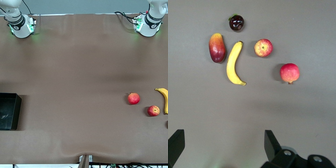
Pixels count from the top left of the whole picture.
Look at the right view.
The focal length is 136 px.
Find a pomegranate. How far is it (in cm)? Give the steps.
Pixel: (289, 73)
Edges: (279, 73), (299, 73)
Size in the image = 299 − 279 = 20 px
Real size ≈ 7.6 cm
Distance from the camera = focal length × real size ÷ size in the image = 136 × 7.6 ÷ 20 = 51.7 cm
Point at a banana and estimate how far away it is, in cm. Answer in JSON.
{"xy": [232, 65], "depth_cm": 57.9}
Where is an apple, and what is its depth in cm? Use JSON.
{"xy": [263, 48], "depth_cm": 53.1}
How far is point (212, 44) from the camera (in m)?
0.556
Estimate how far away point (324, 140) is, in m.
0.635
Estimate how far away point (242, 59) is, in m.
0.608
